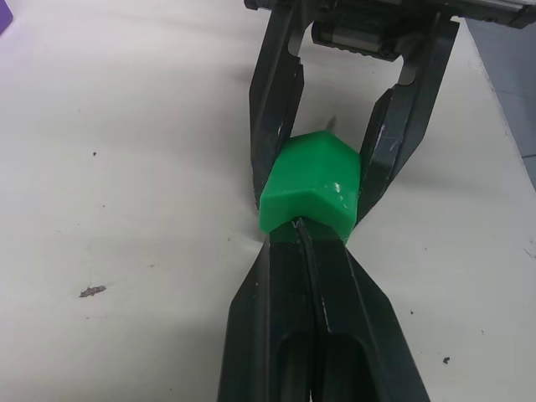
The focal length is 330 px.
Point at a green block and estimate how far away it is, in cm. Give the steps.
Position in the image: (313, 180)
Edge pixels: (269, 178), (358, 188)
Size in pixels = √((358 − 269)² + (188 − 178)²) = 90 px
True size ≈ 2.7 cm
Distance from the camera = focal length × true size / size in pixels = 330 × 2.7 / 90 = 9.9 cm
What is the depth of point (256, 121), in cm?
10.7
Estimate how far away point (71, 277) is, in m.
0.104
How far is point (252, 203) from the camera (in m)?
0.124
